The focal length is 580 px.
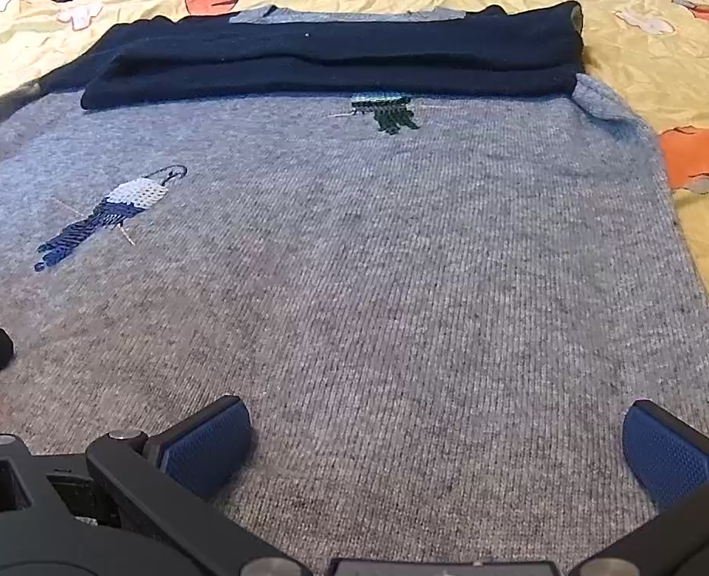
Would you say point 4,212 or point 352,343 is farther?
point 4,212

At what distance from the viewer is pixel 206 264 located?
0.669 feet

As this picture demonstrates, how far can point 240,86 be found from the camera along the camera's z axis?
1.077 feet

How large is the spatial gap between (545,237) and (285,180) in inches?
4.46

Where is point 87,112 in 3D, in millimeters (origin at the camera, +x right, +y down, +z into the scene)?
(-181, -113, 342)

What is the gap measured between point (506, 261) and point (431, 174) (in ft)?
0.214

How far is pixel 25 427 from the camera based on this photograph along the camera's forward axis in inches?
5.83

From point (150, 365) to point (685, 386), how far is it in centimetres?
15.8

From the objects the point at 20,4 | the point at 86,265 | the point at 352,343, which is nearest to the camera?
the point at 352,343

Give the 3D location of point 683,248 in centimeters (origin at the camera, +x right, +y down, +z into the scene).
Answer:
(11.8, -1.4, 18.3)

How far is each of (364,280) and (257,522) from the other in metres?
0.091

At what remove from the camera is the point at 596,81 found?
28.5 centimetres

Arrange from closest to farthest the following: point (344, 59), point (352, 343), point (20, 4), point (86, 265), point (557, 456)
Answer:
point (557, 456), point (352, 343), point (86, 265), point (344, 59), point (20, 4)

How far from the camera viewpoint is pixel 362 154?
26.2 cm

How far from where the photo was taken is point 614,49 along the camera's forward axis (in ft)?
1.277

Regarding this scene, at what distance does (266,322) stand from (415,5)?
0.425m

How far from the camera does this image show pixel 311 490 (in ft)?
0.435

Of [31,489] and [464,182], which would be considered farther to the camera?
[464,182]

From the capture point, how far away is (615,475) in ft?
0.418

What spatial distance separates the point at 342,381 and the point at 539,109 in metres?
0.213

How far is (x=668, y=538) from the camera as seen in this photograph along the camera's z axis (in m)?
0.058

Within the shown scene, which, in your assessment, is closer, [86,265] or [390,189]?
[86,265]

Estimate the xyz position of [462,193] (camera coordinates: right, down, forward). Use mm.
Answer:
(44, -38, 229)
